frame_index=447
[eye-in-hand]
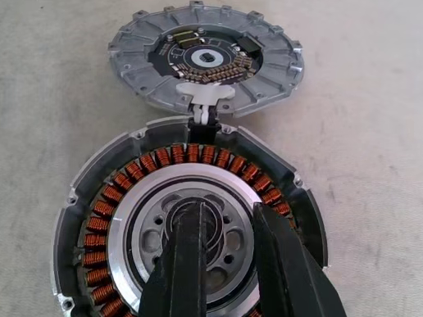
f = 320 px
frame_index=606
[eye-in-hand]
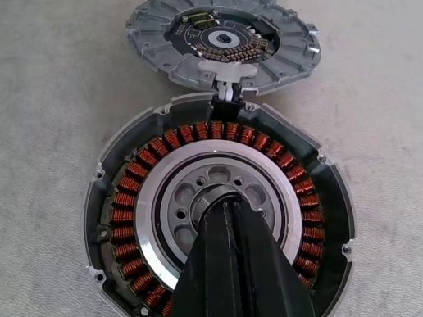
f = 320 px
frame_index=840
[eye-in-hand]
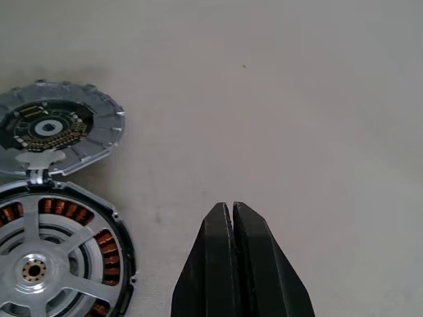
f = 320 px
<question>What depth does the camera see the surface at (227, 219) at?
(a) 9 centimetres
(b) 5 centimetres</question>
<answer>(a) 9 centimetres</answer>
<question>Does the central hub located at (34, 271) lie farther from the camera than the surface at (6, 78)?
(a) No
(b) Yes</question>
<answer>(a) No</answer>
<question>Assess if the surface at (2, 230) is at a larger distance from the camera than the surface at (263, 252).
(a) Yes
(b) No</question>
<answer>(a) Yes</answer>
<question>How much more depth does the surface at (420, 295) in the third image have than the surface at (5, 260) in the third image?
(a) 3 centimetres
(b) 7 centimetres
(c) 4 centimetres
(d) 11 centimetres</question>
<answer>(b) 7 centimetres</answer>
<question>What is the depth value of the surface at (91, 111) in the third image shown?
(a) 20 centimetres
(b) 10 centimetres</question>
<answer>(a) 20 centimetres</answer>
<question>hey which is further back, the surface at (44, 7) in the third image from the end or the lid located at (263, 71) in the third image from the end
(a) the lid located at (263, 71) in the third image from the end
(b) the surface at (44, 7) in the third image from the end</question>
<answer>(b) the surface at (44, 7) in the third image from the end</answer>
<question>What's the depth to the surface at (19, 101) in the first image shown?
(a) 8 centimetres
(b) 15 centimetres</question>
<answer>(b) 15 centimetres</answer>
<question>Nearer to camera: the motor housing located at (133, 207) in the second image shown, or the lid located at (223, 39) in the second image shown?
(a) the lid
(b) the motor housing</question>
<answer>(b) the motor housing</answer>
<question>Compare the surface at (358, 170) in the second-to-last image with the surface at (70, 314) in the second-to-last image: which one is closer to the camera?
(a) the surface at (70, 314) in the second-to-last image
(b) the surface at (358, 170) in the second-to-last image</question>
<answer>(a) the surface at (70, 314) in the second-to-last image</answer>
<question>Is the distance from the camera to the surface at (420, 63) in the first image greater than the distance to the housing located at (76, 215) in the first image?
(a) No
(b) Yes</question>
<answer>(b) Yes</answer>
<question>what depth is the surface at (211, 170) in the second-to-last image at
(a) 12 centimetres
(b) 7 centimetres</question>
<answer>(a) 12 centimetres</answer>
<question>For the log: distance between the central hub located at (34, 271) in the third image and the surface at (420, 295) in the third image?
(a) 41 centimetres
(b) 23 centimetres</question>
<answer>(b) 23 centimetres</answer>
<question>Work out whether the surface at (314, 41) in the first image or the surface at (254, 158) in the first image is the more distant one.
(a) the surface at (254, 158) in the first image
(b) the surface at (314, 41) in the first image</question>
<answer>(b) the surface at (314, 41) in the first image</answer>
